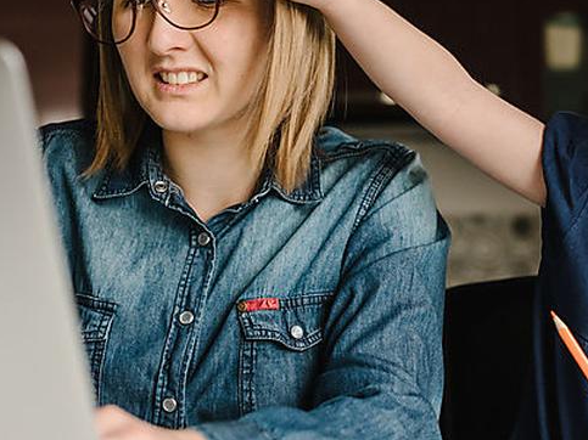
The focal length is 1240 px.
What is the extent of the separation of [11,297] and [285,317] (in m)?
0.55

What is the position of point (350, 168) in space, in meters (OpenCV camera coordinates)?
(0.05, -0.04, 1.07)

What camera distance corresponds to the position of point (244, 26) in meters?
1.06

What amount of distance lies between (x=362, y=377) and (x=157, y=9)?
0.37 metres

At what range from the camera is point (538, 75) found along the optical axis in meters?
3.32

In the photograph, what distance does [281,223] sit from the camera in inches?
41.4

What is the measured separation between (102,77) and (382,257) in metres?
0.34

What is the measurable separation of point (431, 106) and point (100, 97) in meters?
0.32

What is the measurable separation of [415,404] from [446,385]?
0.80 feet

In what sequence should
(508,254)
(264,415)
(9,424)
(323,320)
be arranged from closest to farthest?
(9,424) < (264,415) < (323,320) < (508,254)

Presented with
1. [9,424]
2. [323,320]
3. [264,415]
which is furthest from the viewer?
[323,320]

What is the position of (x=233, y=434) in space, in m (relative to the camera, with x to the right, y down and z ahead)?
(-0.04, 0.12, 0.72)

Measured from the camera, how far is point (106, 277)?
3.50ft

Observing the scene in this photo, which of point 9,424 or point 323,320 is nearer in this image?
point 9,424

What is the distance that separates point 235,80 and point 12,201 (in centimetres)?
63

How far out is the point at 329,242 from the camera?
1.02 meters

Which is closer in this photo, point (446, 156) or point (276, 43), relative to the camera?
point (276, 43)

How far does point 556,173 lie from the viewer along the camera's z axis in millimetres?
1079

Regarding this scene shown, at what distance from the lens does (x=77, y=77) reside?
142 inches

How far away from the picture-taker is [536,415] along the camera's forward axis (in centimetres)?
109

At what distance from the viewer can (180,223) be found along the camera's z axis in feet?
3.51

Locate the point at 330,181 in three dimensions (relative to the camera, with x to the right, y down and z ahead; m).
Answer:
(0.03, -0.03, 1.06)

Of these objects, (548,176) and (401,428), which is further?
(548,176)
